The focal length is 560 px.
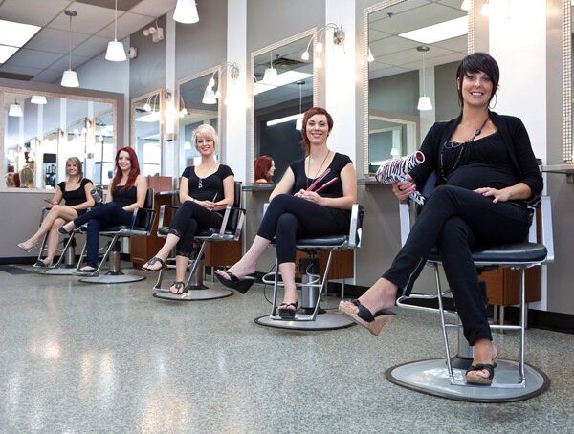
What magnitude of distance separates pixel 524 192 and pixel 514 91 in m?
1.35

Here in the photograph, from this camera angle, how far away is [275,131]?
15.6ft

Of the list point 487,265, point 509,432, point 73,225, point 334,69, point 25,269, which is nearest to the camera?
point 509,432

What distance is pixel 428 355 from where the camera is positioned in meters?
2.29

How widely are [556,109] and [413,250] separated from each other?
5.30ft

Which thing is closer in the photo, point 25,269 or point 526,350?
point 526,350

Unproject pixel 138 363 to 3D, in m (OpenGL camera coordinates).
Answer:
(-0.56, -0.56, -2.12)

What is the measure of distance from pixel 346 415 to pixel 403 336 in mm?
1194

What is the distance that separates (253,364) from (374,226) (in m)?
1.95

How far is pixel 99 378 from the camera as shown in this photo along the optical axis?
1.91m

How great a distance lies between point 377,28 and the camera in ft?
12.6

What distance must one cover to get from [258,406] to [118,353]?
2.94ft

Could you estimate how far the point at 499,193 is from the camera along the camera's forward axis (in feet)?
6.05

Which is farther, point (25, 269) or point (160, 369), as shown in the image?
point (25, 269)

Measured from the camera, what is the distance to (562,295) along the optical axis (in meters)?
2.82

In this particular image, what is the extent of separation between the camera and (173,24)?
20.8 feet

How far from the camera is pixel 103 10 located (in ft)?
21.1

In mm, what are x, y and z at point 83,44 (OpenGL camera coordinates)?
(-2791, 2371, -7660)

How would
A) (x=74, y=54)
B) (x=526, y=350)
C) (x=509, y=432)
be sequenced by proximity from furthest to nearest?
(x=74, y=54) → (x=526, y=350) → (x=509, y=432)

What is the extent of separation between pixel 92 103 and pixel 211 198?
4056mm

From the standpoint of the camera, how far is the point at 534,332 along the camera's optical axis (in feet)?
9.22

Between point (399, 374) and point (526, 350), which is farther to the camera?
point (526, 350)

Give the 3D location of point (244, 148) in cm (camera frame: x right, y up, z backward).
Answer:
(-39, 63, -513)
